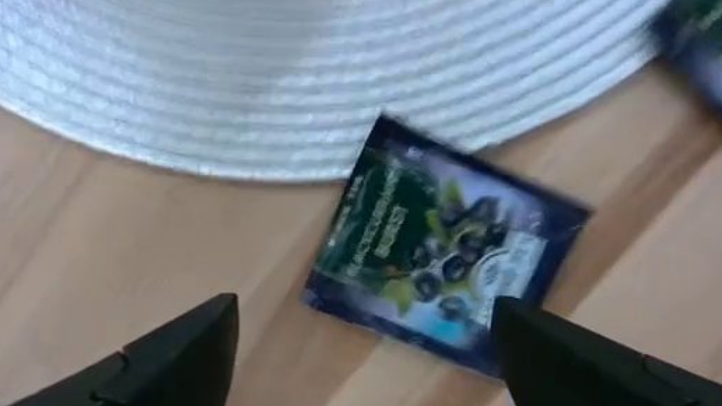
Operator: So how far away from us is the dark blackcurrant sachet located at (452, 235) in this picture? In m, please. Reply in plain English.
Robot: 0.146 m from the camera.
Operator: The dark blackcurrant sachet located at (452, 235), relative to the gripper: left side or right side? Reply in plain English.
Robot: Hmm, right.
